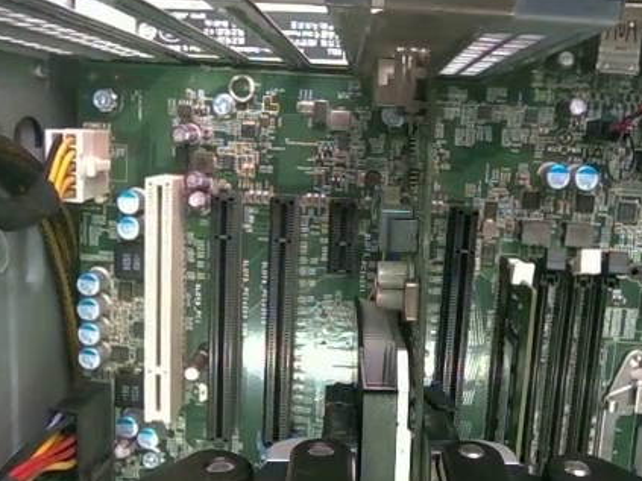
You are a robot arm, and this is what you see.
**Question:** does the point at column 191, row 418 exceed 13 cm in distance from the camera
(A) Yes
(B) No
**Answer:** (A) Yes

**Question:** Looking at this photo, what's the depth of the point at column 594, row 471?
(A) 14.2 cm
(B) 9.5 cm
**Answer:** (B) 9.5 cm

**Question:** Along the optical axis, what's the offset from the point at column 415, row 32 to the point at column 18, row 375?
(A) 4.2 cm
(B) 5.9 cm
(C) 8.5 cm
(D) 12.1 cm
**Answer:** (C) 8.5 cm

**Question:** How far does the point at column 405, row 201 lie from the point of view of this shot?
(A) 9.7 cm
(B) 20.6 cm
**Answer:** (B) 20.6 cm

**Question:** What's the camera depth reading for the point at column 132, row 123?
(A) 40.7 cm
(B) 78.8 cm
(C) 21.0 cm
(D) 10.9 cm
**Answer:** (C) 21.0 cm

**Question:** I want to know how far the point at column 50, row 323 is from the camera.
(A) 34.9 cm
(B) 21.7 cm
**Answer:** (B) 21.7 cm

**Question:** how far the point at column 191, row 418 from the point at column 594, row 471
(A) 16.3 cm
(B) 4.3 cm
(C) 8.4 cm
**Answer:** (A) 16.3 cm

